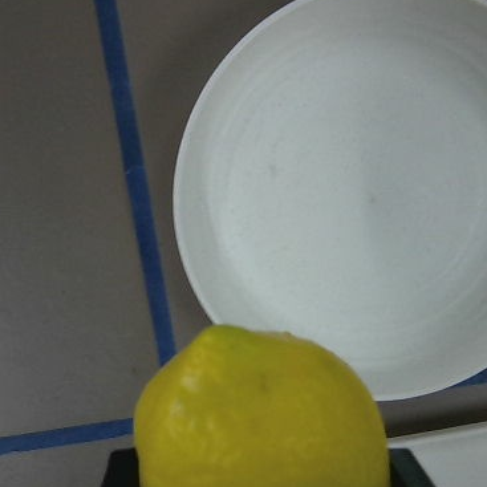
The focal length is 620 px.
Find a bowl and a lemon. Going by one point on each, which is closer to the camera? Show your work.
Bowl: at (385, 171), depth ≈ 30.8 cm
Lemon: at (263, 454), depth ≈ 12.5 cm
Compare the depths: 12.5 < 30.8
Closer to the camera: lemon
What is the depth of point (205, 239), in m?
0.30
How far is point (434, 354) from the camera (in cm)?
31.9
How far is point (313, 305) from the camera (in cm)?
32.0
